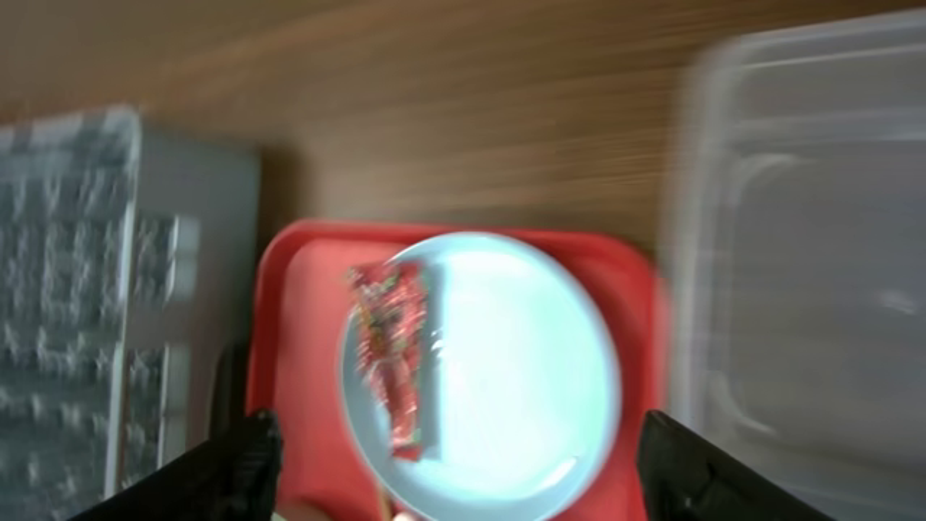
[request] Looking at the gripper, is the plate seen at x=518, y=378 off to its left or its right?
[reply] Easy: right.
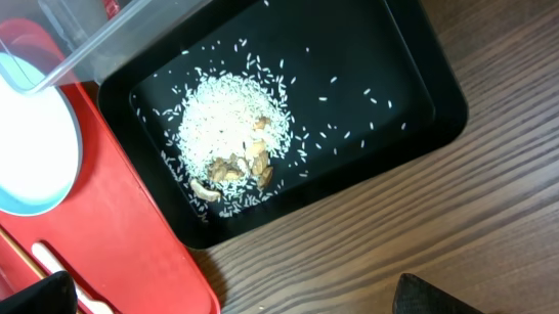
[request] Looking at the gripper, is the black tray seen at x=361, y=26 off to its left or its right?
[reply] Easy: right.
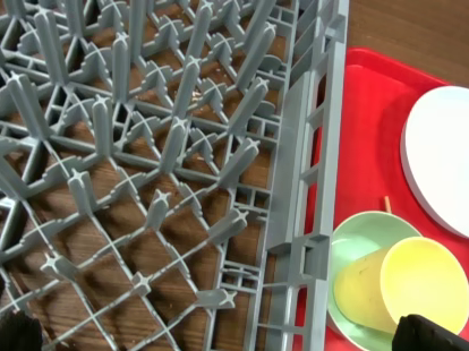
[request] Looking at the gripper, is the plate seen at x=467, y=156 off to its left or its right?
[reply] Easy: right.
